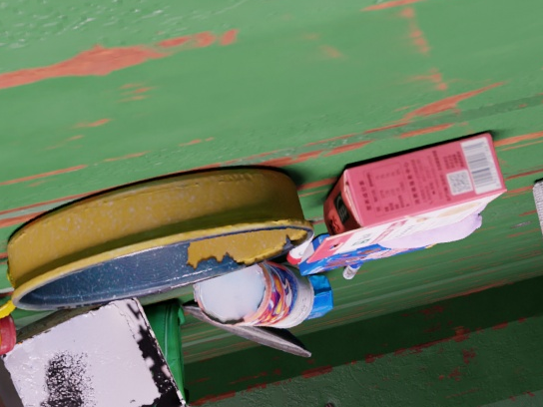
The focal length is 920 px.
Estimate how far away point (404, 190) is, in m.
0.63
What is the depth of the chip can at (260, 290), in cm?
91.5
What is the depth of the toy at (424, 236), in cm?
83.2
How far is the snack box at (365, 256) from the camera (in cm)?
93.2
